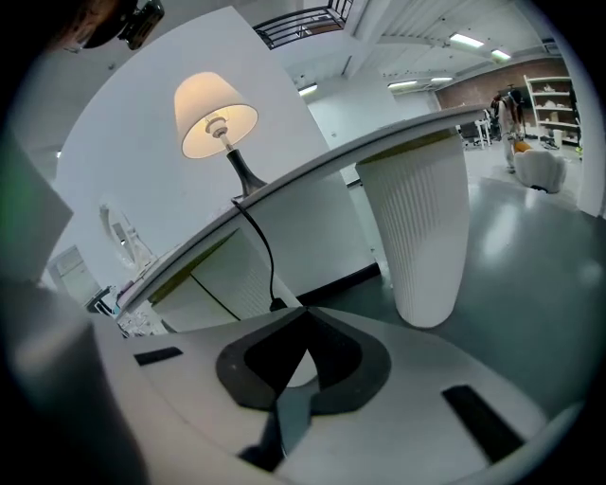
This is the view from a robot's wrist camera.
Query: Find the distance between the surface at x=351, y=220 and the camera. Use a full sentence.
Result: The surface at x=351, y=220 sits 732 mm from the camera.
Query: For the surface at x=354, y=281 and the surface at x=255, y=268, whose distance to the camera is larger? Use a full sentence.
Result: Between the surface at x=354, y=281 and the surface at x=255, y=268, the one lying at greater depth is the surface at x=354, y=281.
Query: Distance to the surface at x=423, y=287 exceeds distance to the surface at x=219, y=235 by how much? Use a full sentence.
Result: The surface at x=423, y=287 is farther from the camera than the surface at x=219, y=235 by 170 mm.
